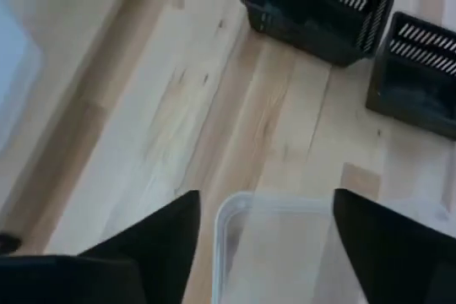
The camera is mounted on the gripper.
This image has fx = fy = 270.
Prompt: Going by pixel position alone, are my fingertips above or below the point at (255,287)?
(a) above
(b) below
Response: (a) above

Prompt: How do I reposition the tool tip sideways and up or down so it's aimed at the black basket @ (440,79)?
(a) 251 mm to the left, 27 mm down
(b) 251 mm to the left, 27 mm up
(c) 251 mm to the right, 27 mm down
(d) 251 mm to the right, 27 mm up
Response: (d) 251 mm to the right, 27 mm up

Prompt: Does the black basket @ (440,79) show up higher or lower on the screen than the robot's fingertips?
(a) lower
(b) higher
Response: (b) higher

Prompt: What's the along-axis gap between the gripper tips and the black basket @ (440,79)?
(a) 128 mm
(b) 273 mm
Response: (b) 273 mm

